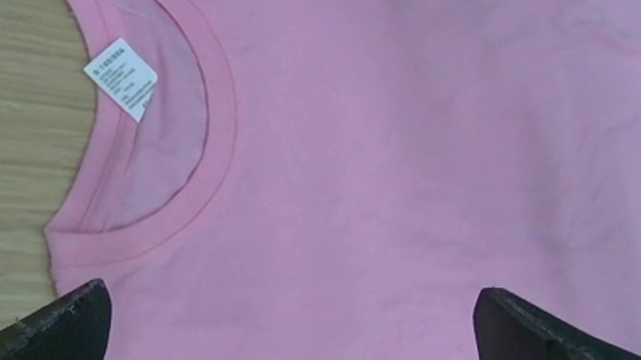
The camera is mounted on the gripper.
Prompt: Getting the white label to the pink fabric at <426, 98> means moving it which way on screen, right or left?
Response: Right

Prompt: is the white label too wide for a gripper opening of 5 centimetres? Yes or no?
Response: No

